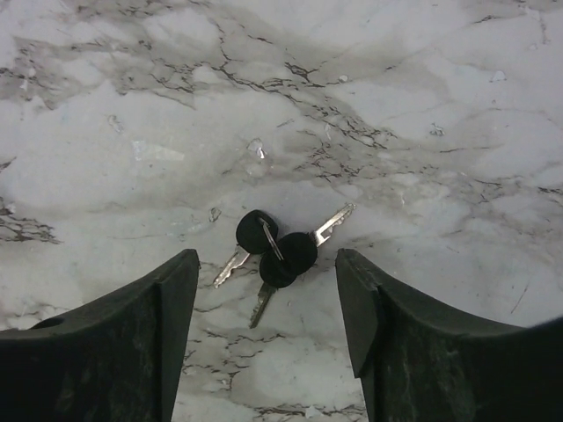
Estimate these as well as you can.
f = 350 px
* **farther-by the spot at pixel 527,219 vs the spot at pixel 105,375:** 0.117 meters
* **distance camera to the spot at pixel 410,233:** 0.192 meters
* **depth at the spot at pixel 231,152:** 0.197 meters
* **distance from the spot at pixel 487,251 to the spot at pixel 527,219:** 0.027 meters
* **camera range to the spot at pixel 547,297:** 0.188 meters
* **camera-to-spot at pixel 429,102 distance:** 0.184 meters
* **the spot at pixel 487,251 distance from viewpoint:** 0.189 meters
